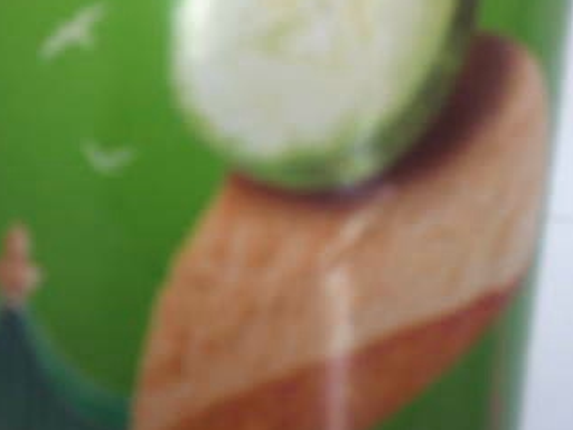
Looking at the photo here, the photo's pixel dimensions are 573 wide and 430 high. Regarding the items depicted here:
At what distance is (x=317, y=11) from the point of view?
51 mm

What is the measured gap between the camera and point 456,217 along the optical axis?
0.056 meters

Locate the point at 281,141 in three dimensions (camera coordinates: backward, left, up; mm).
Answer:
(-52, 0, 5)

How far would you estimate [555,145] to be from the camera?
19.2 cm

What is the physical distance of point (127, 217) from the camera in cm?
5.2

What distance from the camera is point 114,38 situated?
51 mm

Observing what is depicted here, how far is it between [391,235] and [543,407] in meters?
0.151

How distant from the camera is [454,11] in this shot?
0.054 metres

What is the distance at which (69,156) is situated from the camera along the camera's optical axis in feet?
0.171

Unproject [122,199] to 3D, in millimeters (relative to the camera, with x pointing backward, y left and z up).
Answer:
(-52, 10, 1)

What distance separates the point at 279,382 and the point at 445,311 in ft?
0.041

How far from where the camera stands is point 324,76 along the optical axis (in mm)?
52

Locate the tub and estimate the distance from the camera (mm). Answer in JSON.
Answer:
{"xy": [230, 183], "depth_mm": 52}
